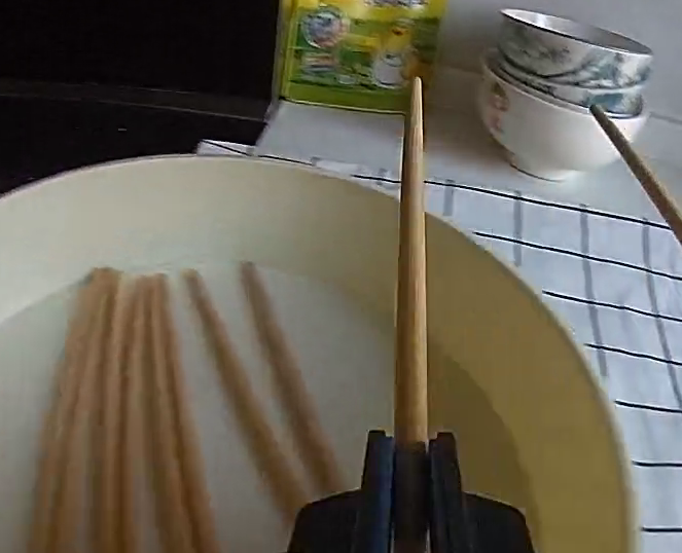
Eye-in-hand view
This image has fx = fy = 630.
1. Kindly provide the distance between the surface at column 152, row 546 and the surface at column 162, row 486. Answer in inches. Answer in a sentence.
The Euclidean distance from the surface at column 152, row 546 to the surface at column 162, row 486 measures 1.0 in.
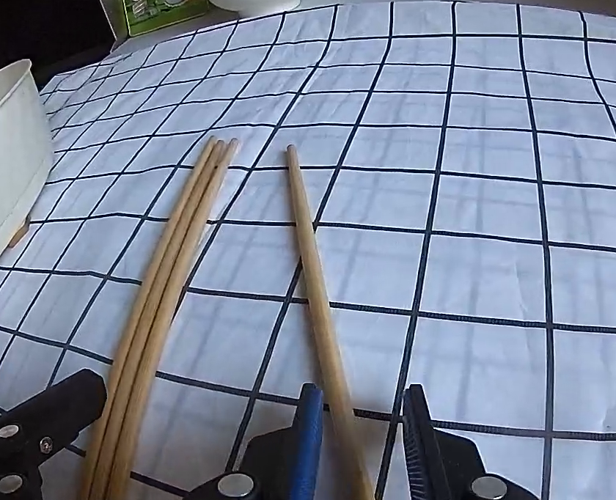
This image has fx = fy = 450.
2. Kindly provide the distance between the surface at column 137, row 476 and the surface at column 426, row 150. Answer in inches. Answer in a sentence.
The Euclidean distance from the surface at column 137, row 476 to the surface at column 426, row 150 measures 7.4 in.
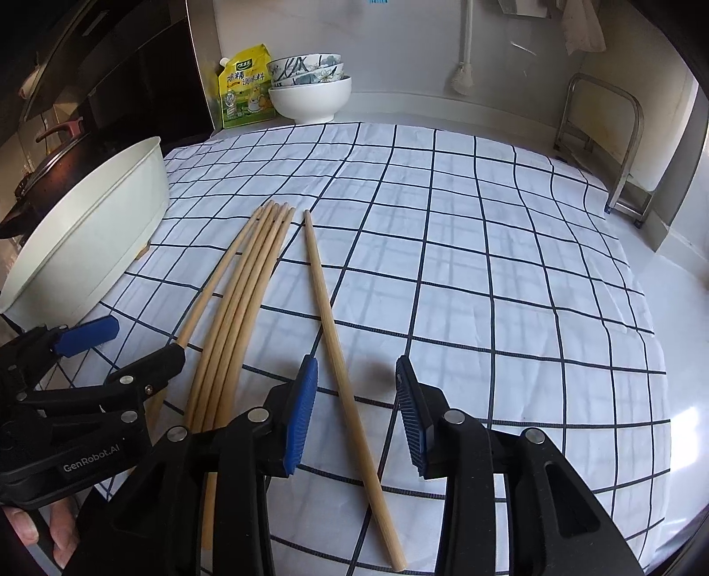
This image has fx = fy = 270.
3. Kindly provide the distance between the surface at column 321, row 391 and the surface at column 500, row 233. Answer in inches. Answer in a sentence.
The Euclidean distance from the surface at column 321, row 391 to the surface at column 500, row 233 measures 6.9 in.
